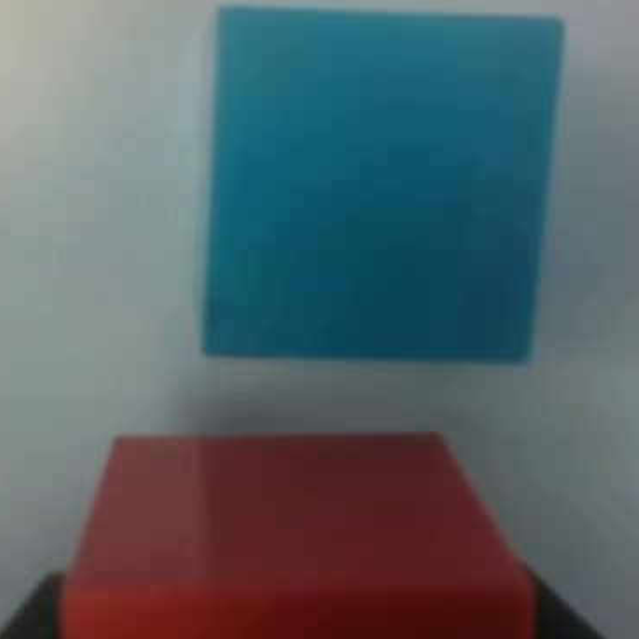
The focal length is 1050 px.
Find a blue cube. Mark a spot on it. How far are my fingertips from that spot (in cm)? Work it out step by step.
Where the fingertips would meet: pixel (271, 624), depth ≈ 12.0 cm
Blue cube: pixel (376, 182), depth ≈ 12.6 cm
Forward = object depth - fingertip depth = 12.6 - 12.0 = 0.6 cm
Right of the fingertips ≈ 1.3 cm
Down from the fingertips ≈ -5.1 cm
Straight-line distance = √(forward² + right² + down²) = √(0.6² + 1.3² + (-5.1)²) = 5.3 cm
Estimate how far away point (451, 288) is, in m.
0.13
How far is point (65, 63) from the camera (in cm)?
15.5
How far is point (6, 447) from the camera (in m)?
0.17
